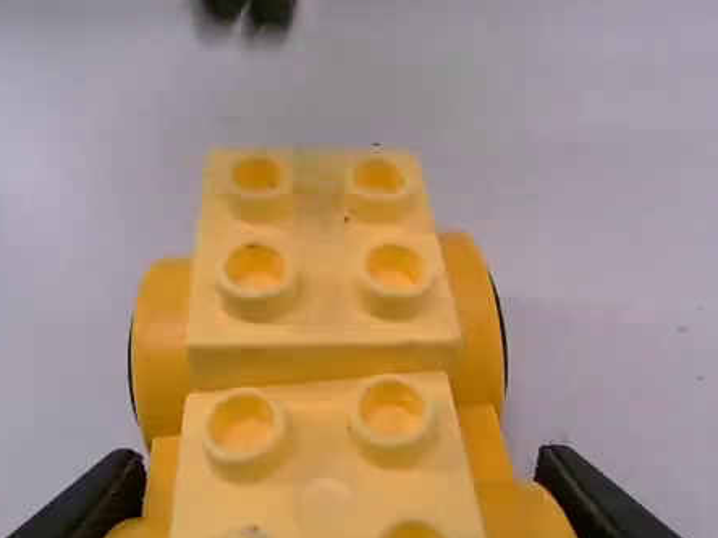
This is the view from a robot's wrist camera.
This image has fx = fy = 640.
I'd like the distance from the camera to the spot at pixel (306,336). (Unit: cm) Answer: 8.0 cm
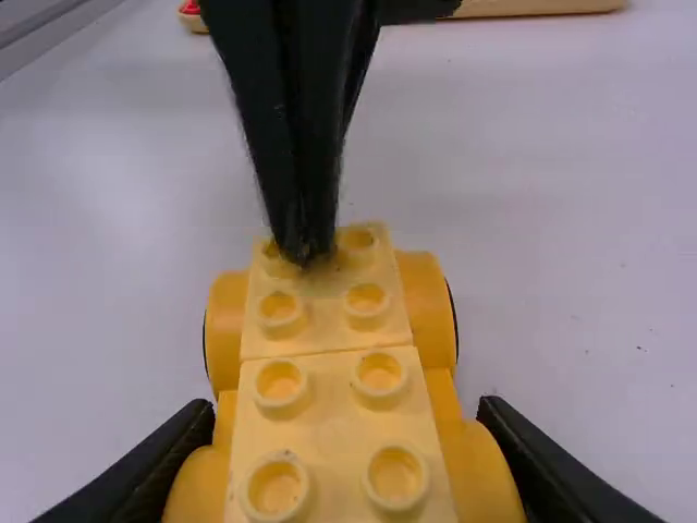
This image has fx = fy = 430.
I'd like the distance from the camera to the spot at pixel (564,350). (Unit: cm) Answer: 12.0 cm
